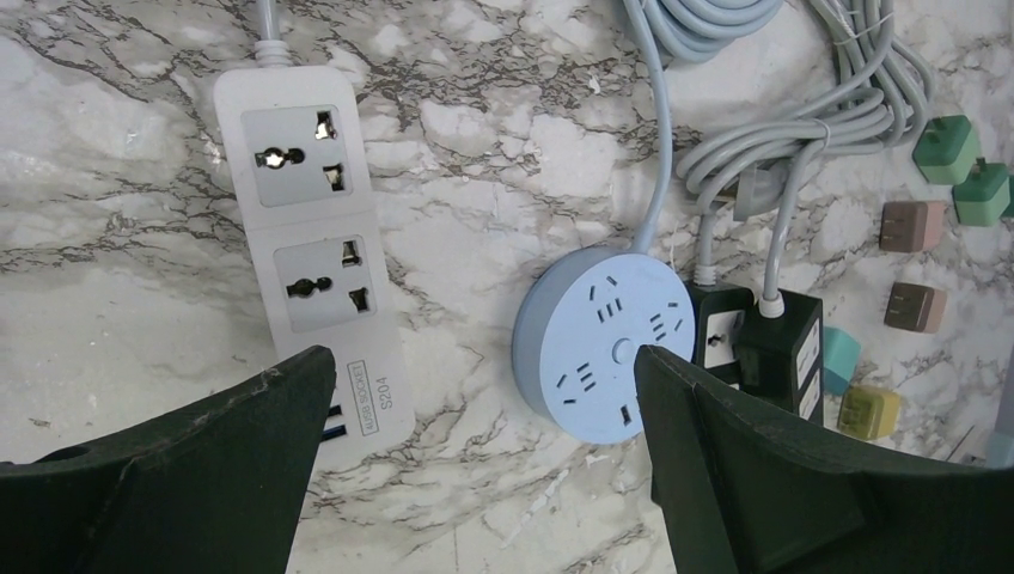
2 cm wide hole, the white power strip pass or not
no
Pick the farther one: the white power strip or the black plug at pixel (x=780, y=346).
the black plug
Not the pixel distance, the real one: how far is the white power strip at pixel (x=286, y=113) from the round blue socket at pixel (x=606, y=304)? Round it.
about 17 cm
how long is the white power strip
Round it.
about 16 cm
